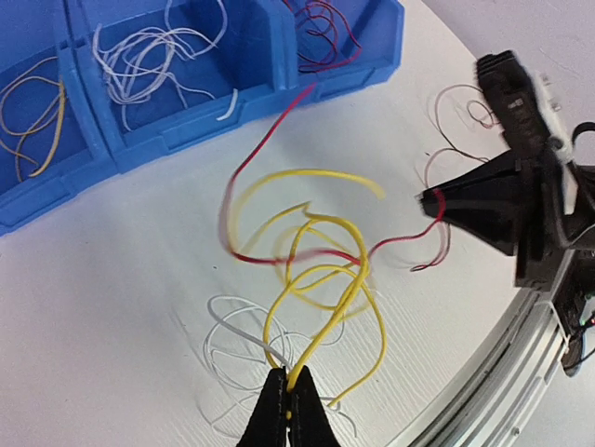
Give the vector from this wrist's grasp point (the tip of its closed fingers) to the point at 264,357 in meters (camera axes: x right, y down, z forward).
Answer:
(-0.019, 0.058, 0.146)

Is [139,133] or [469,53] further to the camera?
[469,53]

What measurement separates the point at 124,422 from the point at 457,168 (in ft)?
1.46

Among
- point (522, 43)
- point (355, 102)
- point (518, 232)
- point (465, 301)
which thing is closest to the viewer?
point (518, 232)

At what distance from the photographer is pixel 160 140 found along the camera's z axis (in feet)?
0.73

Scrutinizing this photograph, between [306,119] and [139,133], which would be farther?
[306,119]

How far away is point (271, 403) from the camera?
7.1 cm

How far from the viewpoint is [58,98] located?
0.25m

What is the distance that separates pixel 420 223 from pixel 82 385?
35.4cm

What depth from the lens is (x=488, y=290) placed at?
12.54 inches

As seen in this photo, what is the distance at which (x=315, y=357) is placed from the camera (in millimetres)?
248

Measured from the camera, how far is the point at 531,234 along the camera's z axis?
16.1cm

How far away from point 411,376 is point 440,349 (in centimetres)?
4.4

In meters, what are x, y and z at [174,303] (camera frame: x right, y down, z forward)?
(-0.090, 0.067, 0.234)

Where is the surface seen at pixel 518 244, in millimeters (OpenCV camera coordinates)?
(154, 17, 174)

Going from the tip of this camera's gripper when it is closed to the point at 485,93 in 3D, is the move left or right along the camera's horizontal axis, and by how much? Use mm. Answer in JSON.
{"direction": "right", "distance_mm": 90}

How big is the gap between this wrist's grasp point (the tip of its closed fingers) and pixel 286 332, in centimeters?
16.2

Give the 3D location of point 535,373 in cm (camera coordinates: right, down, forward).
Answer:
(32.2, 20.2, 29.1)

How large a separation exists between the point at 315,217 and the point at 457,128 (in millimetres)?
264

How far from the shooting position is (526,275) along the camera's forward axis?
0.16 m

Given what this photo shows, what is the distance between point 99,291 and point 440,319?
0.32 meters

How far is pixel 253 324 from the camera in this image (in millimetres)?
245

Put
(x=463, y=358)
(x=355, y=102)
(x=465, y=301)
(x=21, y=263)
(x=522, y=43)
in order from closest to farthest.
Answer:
(x=21, y=263)
(x=463, y=358)
(x=465, y=301)
(x=355, y=102)
(x=522, y=43)

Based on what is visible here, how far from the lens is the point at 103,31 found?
0.950ft

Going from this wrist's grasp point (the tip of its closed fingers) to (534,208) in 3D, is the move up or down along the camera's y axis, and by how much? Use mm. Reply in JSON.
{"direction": "up", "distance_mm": 59}

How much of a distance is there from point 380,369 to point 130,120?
32.8 centimetres

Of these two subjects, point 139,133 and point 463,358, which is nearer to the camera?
point 139,133
